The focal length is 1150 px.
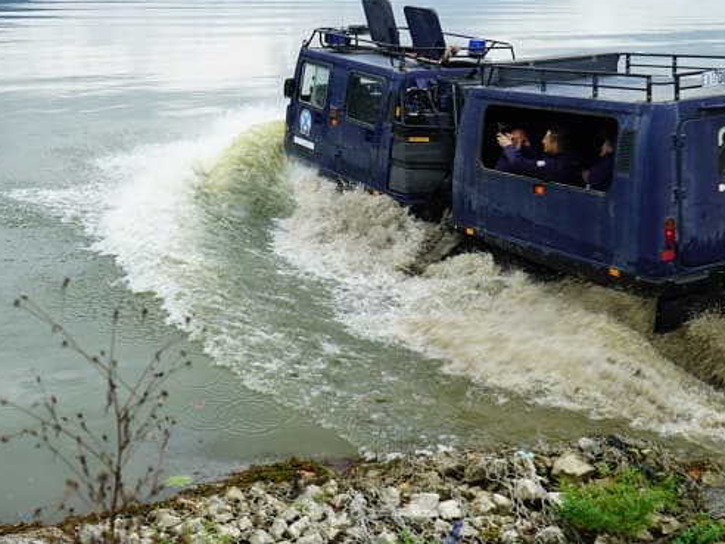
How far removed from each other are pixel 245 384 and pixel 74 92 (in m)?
22.3

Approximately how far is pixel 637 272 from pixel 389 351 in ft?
7.78

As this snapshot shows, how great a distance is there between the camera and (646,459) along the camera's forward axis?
25.0ft

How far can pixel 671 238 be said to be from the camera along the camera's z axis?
353 inches

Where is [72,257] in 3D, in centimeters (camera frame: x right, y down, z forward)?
(-344, -18, 1358)

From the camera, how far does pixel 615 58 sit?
11573 millimetres

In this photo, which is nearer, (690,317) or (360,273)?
(690,317)

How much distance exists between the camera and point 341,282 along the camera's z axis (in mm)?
12303

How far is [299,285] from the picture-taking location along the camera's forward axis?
12.3 meters

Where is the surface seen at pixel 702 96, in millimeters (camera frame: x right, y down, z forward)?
(2635, -1361, 8950)

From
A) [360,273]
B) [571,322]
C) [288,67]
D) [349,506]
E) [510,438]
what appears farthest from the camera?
[288,67]

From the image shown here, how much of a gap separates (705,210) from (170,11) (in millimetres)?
55389

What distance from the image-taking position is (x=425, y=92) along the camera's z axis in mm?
11963

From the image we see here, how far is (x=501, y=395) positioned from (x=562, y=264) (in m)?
1.36

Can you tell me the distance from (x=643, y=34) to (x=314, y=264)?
3407 cm

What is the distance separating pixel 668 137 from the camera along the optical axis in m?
8.77

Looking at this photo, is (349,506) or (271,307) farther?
(271,307)

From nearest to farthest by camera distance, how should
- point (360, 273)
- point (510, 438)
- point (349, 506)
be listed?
1. point (349, 506)
2. point (510, 438)
3. point (360, 273)

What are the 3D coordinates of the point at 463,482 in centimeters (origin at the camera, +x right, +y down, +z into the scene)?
(63, 132, 720)

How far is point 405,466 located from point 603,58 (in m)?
5.50

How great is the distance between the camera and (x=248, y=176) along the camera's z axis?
16.3 meters

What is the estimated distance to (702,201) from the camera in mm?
9022

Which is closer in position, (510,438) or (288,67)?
(510,438)
